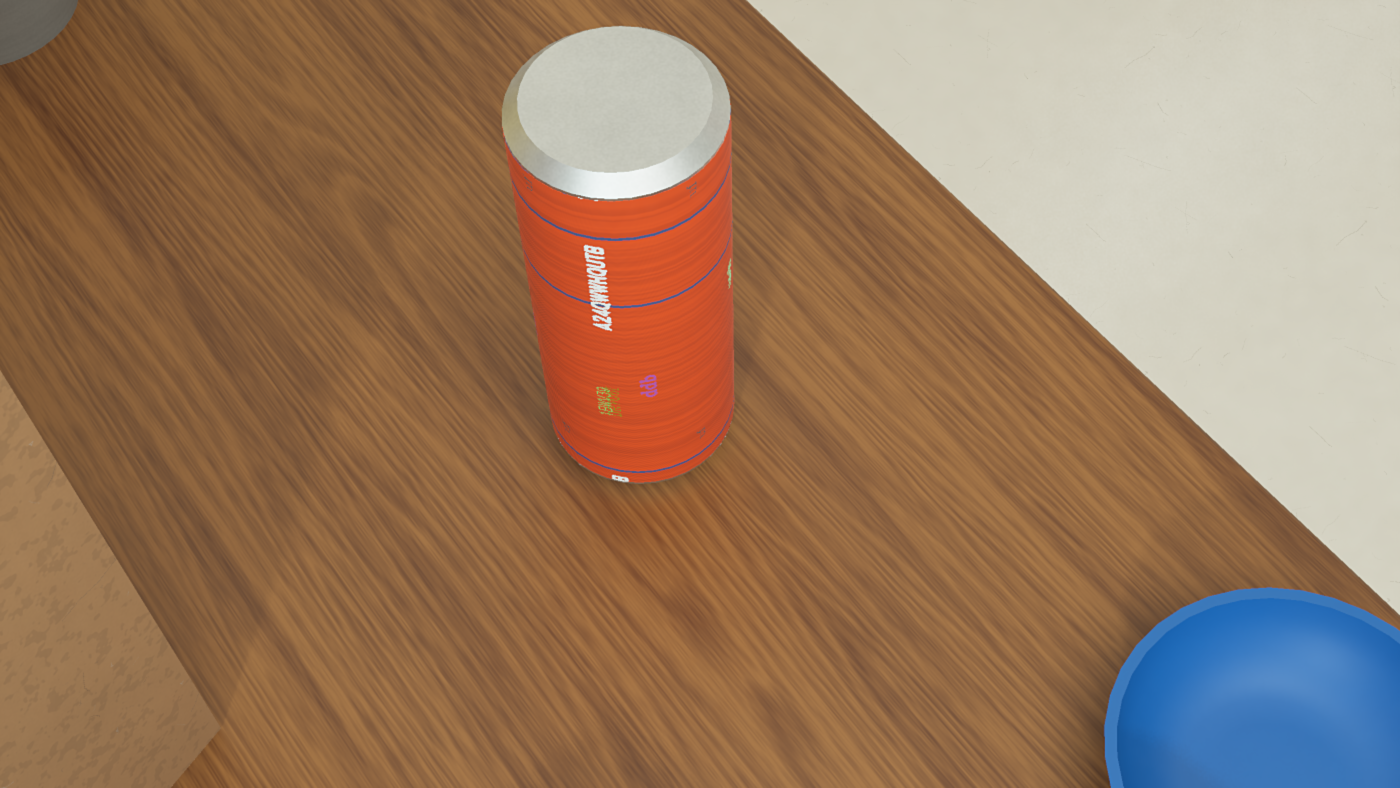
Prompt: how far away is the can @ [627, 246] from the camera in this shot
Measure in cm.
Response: approx. 42.0 centimetres

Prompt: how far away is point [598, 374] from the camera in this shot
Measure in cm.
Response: approx. 46.7 centimetres

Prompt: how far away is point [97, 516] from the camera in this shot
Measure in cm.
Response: approx. 51.3 centimetres

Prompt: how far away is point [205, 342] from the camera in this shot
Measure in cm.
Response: approx. 54.6 centimetres

